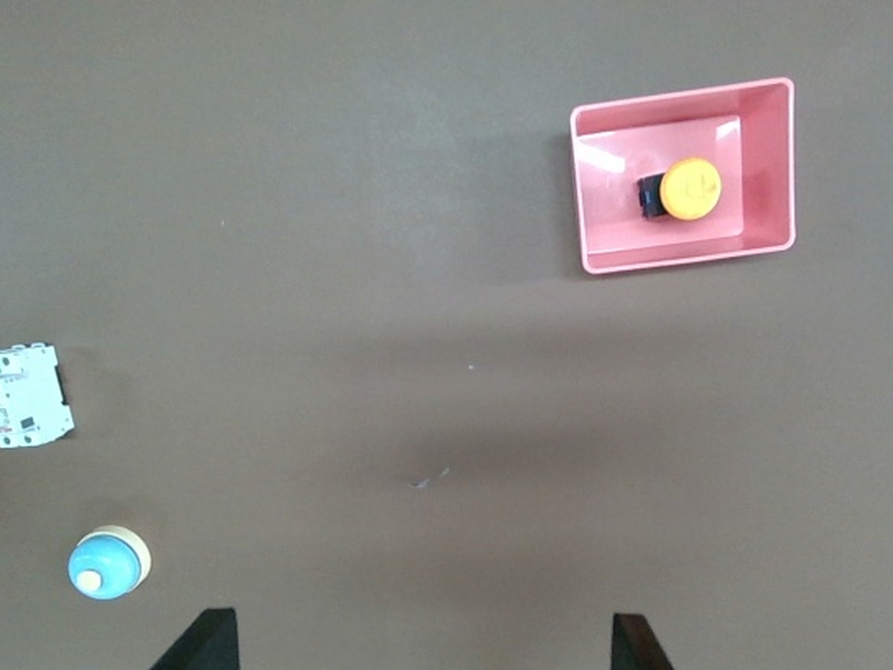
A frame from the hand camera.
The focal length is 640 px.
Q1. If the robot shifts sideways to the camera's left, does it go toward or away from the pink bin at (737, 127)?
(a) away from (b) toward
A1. a

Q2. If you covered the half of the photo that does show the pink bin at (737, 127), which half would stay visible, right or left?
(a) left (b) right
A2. a

